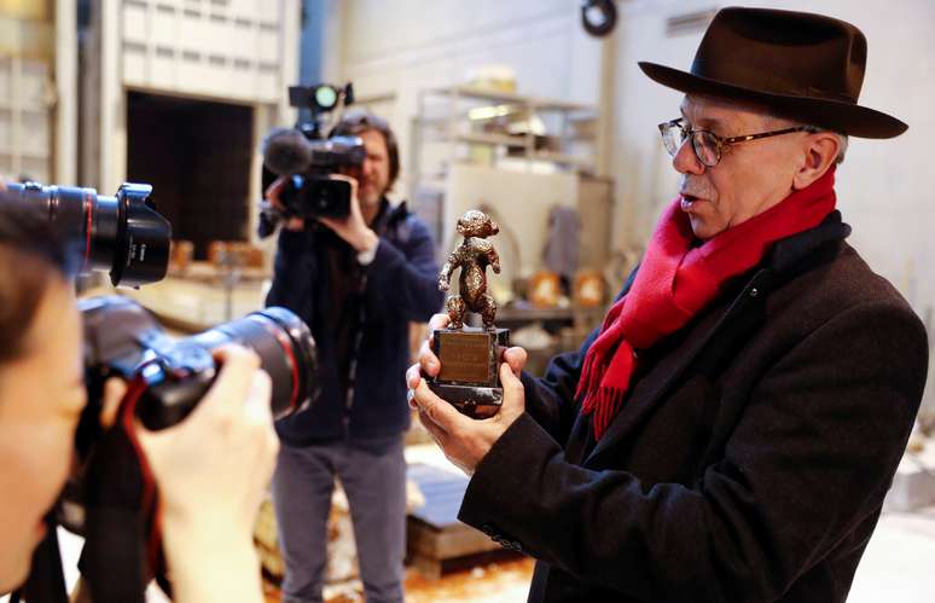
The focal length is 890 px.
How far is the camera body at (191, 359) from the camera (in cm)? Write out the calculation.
Endpoints: (84, 359), (317, 377)
True size ≈ 19.4 cm
Size in pixels = √((317 − 84)² + (377 − 359)²) = 234 px
Depth = focal length × true size ÷ size in pixels = 890 × 19.4 ÷ 234 = 73.8 cm
